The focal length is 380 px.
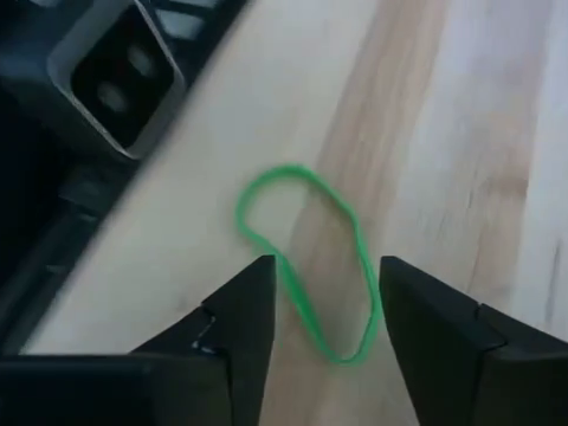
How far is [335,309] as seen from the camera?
124 millimetres

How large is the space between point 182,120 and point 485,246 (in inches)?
5.14

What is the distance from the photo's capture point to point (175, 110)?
0.530ft

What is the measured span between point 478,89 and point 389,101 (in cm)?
3.8

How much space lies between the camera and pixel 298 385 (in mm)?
115

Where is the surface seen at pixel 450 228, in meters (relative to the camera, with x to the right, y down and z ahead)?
(0.058, 0.006, 0.132)

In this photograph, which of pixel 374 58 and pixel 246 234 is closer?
pixel 246 234

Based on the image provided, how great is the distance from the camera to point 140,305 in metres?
0.133

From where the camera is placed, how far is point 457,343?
64mm

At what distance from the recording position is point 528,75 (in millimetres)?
158

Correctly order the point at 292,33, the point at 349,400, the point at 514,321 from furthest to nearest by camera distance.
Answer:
the point at 292,33
the point at 349,400
the point at 514,321

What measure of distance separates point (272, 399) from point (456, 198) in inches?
3.63

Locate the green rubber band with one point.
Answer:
(314, 263)

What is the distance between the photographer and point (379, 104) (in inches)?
6.32

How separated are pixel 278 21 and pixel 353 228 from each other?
0.391 feet

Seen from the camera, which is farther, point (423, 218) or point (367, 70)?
point (367, 70)

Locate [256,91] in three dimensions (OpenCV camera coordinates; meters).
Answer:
(-0.012, -0.054, 0.172)

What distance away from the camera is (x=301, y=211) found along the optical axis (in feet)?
0.466
